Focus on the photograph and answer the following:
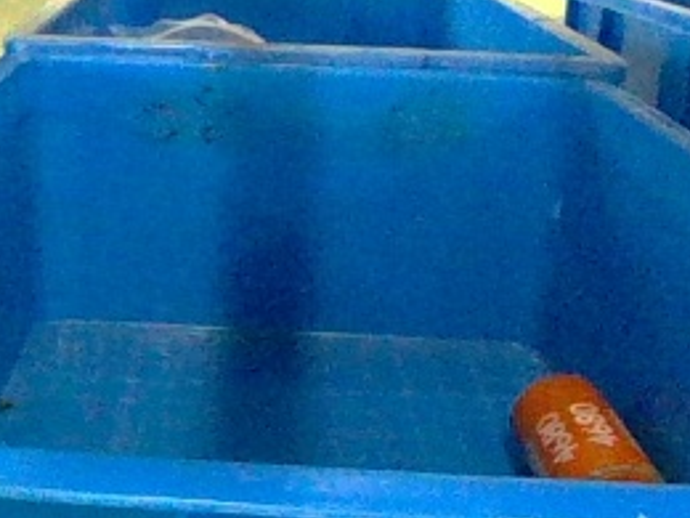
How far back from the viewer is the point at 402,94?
58.3 centimetres

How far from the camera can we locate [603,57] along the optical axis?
2.039 feet

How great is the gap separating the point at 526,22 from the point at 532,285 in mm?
253

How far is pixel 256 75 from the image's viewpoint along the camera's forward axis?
571 mm

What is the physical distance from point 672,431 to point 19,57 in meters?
0.369

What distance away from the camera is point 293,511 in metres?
0.175

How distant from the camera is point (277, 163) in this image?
58.8 centimetres

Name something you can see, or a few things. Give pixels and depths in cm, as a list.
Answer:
- orange cap [587,426]: 47.4 cm

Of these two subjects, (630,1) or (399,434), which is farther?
(630,1)

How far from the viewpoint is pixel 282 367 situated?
0.573m

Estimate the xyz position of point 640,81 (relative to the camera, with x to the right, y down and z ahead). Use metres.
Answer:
(0.226, -0.138, 0.873)

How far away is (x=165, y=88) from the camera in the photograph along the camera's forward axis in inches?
22.32

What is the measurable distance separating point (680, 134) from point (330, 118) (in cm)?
18.2

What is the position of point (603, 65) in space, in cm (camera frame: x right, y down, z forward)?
(13.8, -10.5, 60.6)

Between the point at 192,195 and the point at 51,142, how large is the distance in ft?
0.270

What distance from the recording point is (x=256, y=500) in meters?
0.176
